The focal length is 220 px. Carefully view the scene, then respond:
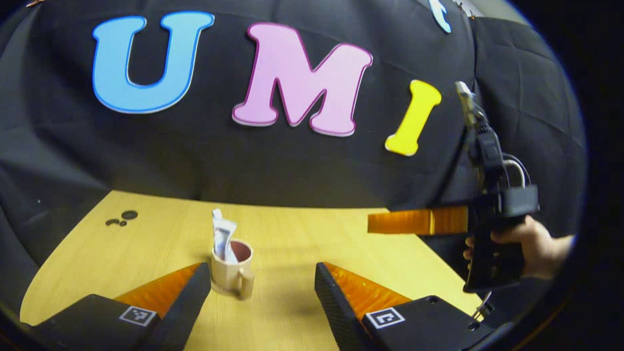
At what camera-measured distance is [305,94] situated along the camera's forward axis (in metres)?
0.517

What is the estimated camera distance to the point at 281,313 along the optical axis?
337mm

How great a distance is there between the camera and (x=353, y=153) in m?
0.662

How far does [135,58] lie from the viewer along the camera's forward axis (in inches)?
12.03

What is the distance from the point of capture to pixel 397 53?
21.00 inches

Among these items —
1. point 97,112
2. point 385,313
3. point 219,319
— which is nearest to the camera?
point 385,313

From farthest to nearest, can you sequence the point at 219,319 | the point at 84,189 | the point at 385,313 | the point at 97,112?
the point at 84,189, the point at 97,112, the point at 219,319, the point at 385,313

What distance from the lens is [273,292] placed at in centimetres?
38.5

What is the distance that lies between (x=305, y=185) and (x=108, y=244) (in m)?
0.602

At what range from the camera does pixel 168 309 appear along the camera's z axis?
0.067 metres

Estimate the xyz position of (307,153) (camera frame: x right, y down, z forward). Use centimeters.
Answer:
(-1.2, -7.3, 61.8)

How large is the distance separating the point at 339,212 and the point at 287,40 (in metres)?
0.640

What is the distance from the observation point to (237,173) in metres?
0.592

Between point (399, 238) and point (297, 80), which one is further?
point (399, 238)

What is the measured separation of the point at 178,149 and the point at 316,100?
406 mm

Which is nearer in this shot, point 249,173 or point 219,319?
point 219,319

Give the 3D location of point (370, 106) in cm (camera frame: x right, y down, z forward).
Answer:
(18.4, -22.7, 59.5)

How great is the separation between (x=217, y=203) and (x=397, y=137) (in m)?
0.650

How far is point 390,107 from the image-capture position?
0.616 metres

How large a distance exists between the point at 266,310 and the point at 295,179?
0.429 meters

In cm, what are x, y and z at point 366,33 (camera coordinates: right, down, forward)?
(18.6, -45.3, 47.6)

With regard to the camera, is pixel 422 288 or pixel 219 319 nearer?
pixel 219 319

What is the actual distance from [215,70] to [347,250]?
0.630 meters
